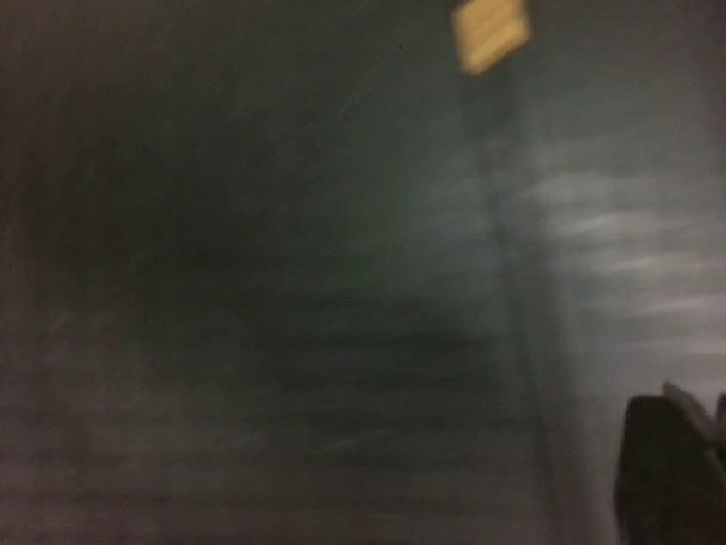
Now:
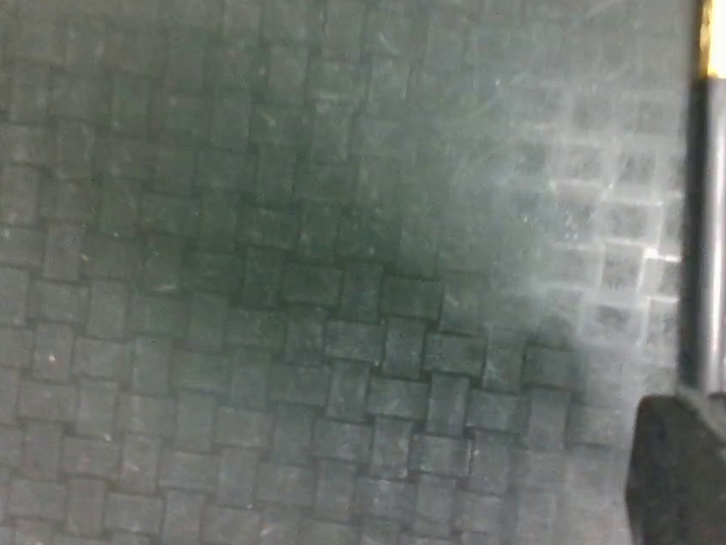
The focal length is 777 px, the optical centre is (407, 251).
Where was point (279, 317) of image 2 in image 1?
[238, 271]
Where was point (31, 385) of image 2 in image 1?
[53, 350]
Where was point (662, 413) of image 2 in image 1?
on the gripper
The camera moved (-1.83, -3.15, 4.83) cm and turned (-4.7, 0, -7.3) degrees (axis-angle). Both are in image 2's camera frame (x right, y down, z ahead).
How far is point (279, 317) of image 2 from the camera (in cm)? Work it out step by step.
Match in image 1: (238, 271)
Lens distortion: small
Corrected for the turn = (238, 271) rotated by (4.7, 0, 7.3) degrees = (240, 186)
Parallax in y = 186 − 317 = -131 px
Pixels from centre = 186 − 251 = -65 px
Depth = (focal length × move down − pixels from centre × move ahead) ÷ parallax = (777 × (-3.15) − (-65) × 4.83) ÷ (-131) = (-2447.55 − (-313.95)) ÷ (-131) = -2133.6 ÷ (-131) = 16.3 cm
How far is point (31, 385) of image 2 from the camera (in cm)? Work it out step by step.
Match in image 1: (53, 350)
Lens distortion: small
Corrected for the turn = (53, 350) rotated by (4.7, 0, 7.3) degrees = (49, 240)
Parallax in y = 240 − 385 = -145 px
Pixels from centre = 240 − 251 = -11 px
Depth = (focal length × move down − pixels from centre × move ahead) ÷ parallax = (777 × (-3.15) − (-11) × 4.83) ÷ (-145) = (-2447.55 − (-53.13)) ÷ (-145) = -2394.42 ÷ (-145) = 16.5 cm
